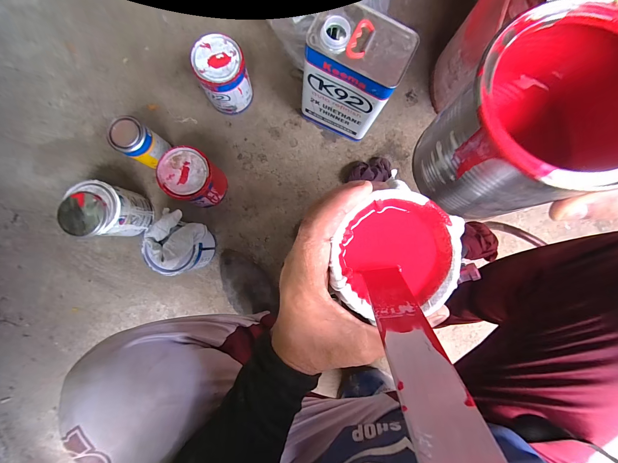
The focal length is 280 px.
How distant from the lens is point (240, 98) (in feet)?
2.04

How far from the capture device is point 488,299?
0.43 meters

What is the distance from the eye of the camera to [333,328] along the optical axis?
17.8 cm

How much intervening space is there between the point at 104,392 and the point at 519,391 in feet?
1.38

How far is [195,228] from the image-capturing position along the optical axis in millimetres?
523

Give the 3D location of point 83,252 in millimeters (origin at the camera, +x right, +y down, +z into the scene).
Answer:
(-530, 48, 648)

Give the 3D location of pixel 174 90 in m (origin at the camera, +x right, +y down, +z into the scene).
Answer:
(-0.330, -0.349, 0.678)

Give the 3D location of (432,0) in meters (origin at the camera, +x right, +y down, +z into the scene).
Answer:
(0.317, -0.596, 0.709)

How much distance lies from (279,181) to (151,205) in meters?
0.31

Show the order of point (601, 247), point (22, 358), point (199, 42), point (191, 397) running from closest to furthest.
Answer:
point (191, 397) < point (601, 247) < point (199, 42) < point (22, 358)

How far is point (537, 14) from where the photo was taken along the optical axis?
5.64 inches

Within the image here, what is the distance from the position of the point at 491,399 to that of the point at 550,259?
0.19 meters

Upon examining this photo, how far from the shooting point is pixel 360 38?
0.44m

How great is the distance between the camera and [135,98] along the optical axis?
67.2 cm

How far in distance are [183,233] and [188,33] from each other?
534mm

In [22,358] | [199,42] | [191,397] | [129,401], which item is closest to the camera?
[129,401]

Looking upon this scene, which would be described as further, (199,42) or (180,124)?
(180,124)

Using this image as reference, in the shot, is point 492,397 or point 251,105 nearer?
point 492,397

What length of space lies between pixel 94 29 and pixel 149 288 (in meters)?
0.66

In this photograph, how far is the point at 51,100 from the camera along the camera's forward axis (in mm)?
665

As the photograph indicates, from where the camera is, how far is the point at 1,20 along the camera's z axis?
0.68 m

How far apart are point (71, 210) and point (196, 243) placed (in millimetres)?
231

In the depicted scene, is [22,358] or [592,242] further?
[22,358]
